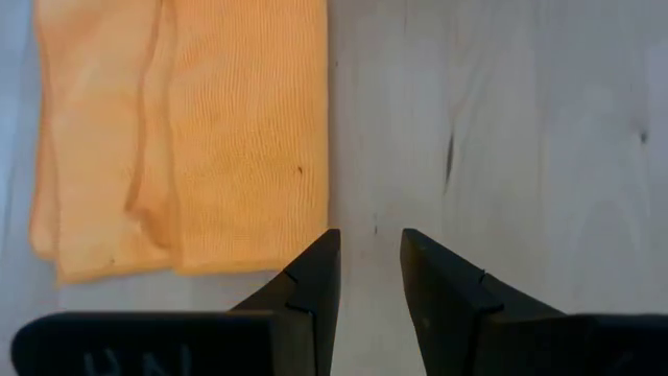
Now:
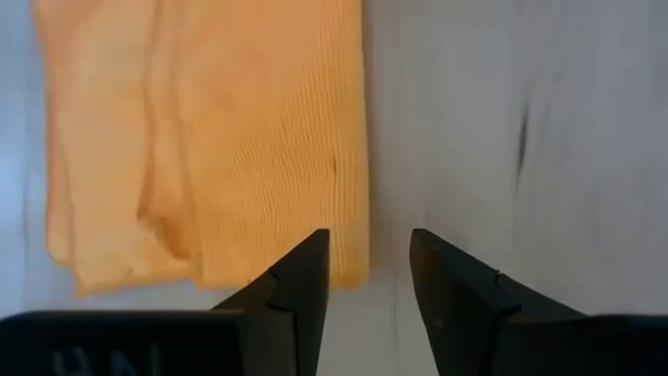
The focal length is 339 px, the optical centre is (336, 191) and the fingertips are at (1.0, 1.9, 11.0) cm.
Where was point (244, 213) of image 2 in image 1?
[222, 209]
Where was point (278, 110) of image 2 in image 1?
[254, 120]
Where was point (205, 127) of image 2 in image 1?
[191, 132]
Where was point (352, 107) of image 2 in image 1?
[315, 123]
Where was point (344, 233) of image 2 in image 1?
[307, 227]
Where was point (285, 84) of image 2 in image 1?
[262, 99]
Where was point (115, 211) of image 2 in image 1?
[102, 204]
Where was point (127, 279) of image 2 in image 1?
[108, 268]
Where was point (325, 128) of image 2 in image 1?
[292, 139]
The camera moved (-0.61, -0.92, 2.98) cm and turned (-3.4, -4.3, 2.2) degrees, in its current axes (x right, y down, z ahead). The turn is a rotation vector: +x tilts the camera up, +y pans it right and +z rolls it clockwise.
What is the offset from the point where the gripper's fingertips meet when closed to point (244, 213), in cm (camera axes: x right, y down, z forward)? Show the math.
Same point in image 1: (222, 209)
Lens distortion: small
Without the rotation = (222, 209) rotated by (3.4, 4.3, -2.2) degrees = (250, 192)
Shift in y = 192 − 213 = -21 px
Pixels from centre = 192 − 191 = 1 px
Depth = (focal length × move down − pixels from centre × move ahead) ÷ shift = (339 × (-0.92) − 1 × 2.98) ÷ (-21) = (-311.88 − 2.98) ÷ (-21) = -314.86 ÷ (-21) = 15.0 cm
Right of the camera = (x − centre x) × depth ÷ focal length = (244 − 336) × 15.0 ÷ 339 = -4.1 cm
Down from the camera = (y − centre y) × depth ÷ focal length = (213 − 191) × 15.0 ÷ 339 = 1.0 cm
Offset = (right, down, depth) − fingertips = (-4.1, 1.0, 15.0) − (1.0, 1.9, 11.0) = (-5.1, -0.9, 4.0) cm
Is that point where the fingertips would close? no
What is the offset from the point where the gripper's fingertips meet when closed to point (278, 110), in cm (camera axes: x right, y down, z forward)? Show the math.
Same point in image 1: (254, 120)
Lens distortion: small
Without the rotation = (254, 120) rotated by (3.4, 4.3, -2.2) degrees = (277, 103)
Shift in y = 103 − 110 = -7 px, too small to triangulate
Depth by eye ≈ 14.7 cm
Right of the camera = (x − centre x) × depth ÷ focal length = (278 − 336) × 14.7 ÷ 339 = -2.5 cm
Down from the camera = (y − centre y) × depth ÷ focal length = (110 − 191) × 14.7 ÷ 339 = -3.5 cm
Offset = (right, down, depth) − fingertips = (-2.5, -3.5, 14.7) − (1.0, 1.9, 11.0) = (-3.5, -5.4, 3.7) cm
Is that point where the fingertips would close? no
